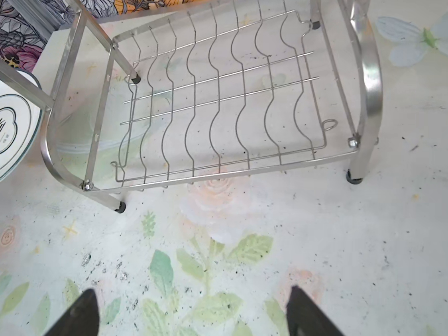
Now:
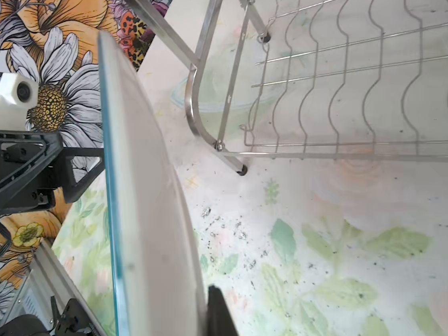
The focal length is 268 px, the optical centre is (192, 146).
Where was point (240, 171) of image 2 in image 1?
[118, 208]
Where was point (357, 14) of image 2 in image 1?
[200, 59]
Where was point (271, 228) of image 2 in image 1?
[150, 261]
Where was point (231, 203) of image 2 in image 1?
[111, 243]
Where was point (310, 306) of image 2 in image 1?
[188, 331]
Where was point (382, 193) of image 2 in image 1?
[235, 207]
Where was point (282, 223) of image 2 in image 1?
[160, 254]
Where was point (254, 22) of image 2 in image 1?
[121, 65]
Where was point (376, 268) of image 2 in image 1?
[237, 275]
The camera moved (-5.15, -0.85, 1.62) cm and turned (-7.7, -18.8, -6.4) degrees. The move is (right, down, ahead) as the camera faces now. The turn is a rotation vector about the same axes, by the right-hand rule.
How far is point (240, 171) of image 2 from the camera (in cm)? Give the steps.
In image 1: (118, 208)
Lens distortion: small, but non-square pixels can throw off triangulation
Depth: about 39.2 cm
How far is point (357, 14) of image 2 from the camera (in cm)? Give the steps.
In image 1: (200, 59)
Lens distortion: small, but non-square pixels can throw off triangulation
Depth: about 37.5 cm
